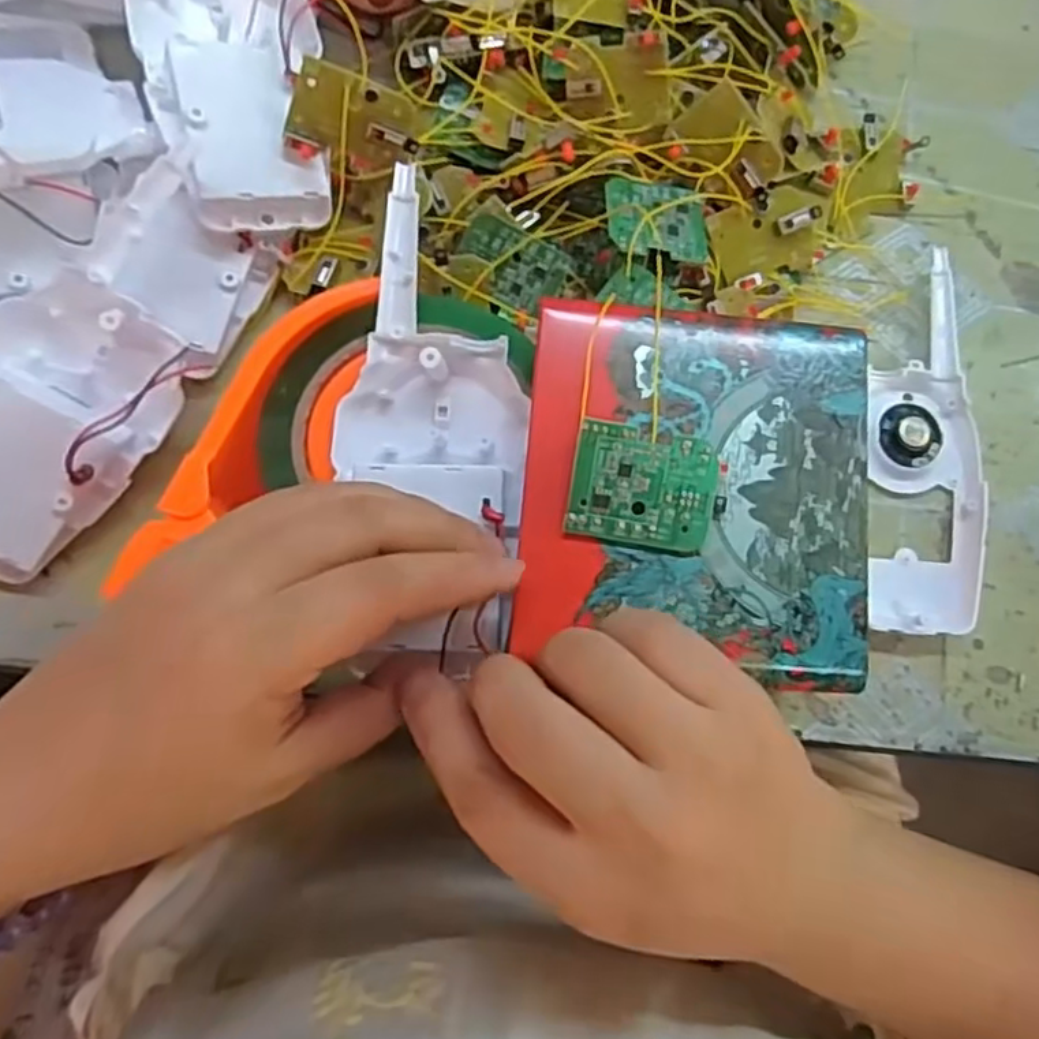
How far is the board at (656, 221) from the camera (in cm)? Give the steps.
Edge pixels: (606, 221), (706, 221)
Real size ≈ 4.0 cm
Apparent size = 706 - 606 = 100 px
Focal length ≈ 860 px
Distance = focal length · real size / apparent size = 860 · 4.0 / 100 = 34.4 cm
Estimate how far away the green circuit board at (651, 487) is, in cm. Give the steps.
Edge pixels: (571, 476), (718, 501)
Real size ≈ 4.4 cm
Apparent size = √((718 - 571)² + (501 - 476)²) = 149 px
Distance = focal length · real size / apparent size = 860 · 4.4 / 149 = 25.4 cm
